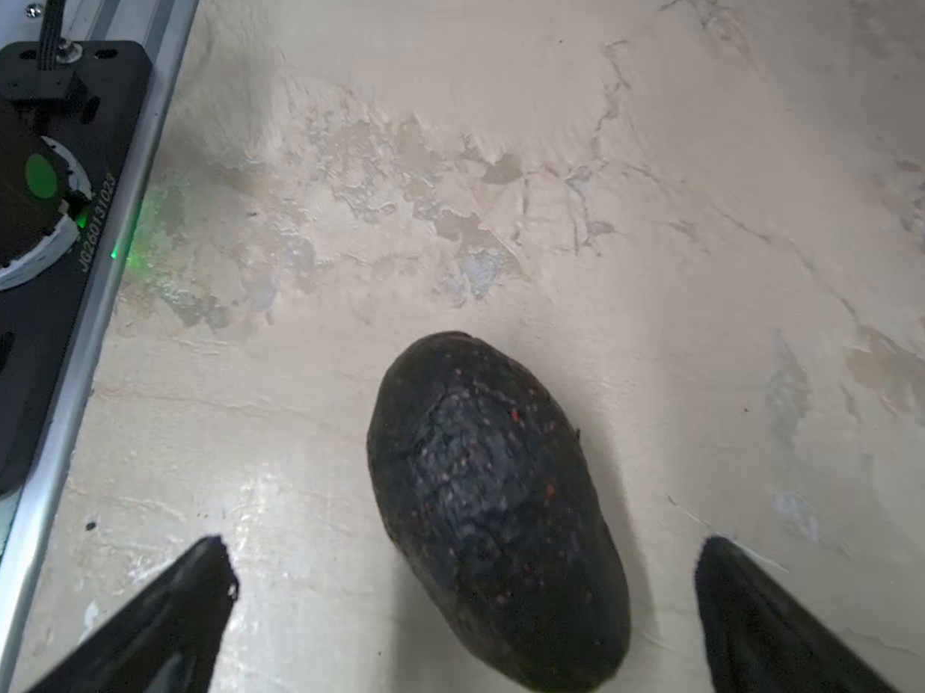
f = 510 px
Query: A bar sliding in from the right side of the image would reach which one last, the avocado at [484, 465] or the rail at [87, 349]?
Result: The rail
Query: Which way does the rail at [87, 349] travel if it's shoved outward, away from the photo's middle, left or right?
Result: Left
